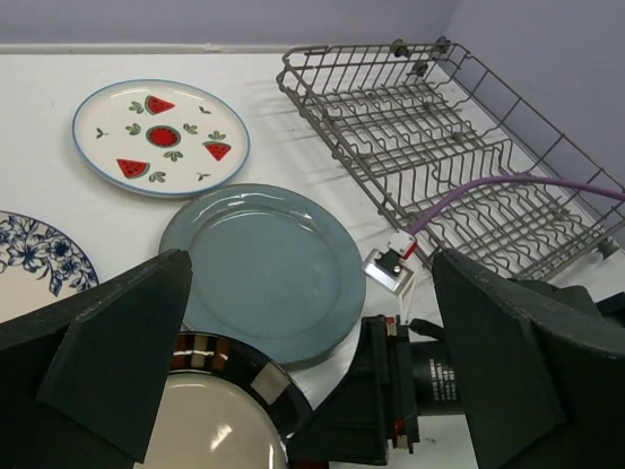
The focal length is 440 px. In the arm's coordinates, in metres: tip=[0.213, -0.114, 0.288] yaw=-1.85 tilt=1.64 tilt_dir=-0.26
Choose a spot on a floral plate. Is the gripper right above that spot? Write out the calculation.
Floral plate: pixel (23, 265)
Spot straight below the gripper: (205, 461)
Error right in the picture ≈ -0.187 m
Error up in the picture ≈ 0.138 m
Picture right, in the arm's axes = (cos(yaw), sin(yaw)) = (cos(-1.85), sin(-1.85)) = (-0.276, -0.961)
Picture up, in the arm's axes = (-sin(yaw), cos(yaw)) = (0.961, -0.276)
Move = error right * picture right + error up * picture up = -0.187 * (-0.276, -0.961) + 0.138 * (0.961, -0.276) = (0.184, 0.142) m
Target = tip + move = (0.213, -0.114) + (0.184, 0.142) = (0.397, 0.028) m
Distance to move = sqrt(0.184^2 + 0.142^2) = 0.232 m
Lined up (within 0.02 m)? 0.232 >= 0.02, so no
